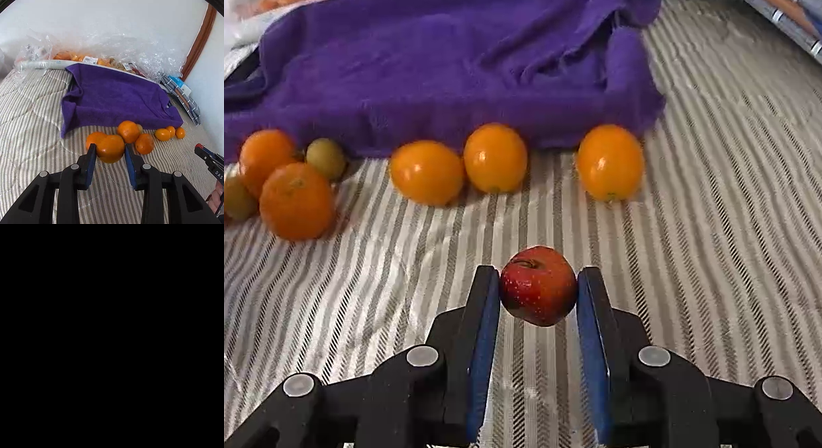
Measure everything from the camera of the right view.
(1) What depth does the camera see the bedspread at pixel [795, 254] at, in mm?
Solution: 159 millimetres.
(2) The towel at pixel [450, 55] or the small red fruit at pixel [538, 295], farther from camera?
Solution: The towel.
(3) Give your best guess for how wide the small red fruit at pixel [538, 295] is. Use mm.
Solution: 22 millimetres.
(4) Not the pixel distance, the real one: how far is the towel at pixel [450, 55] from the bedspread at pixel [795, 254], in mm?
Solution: 261 millimetres.
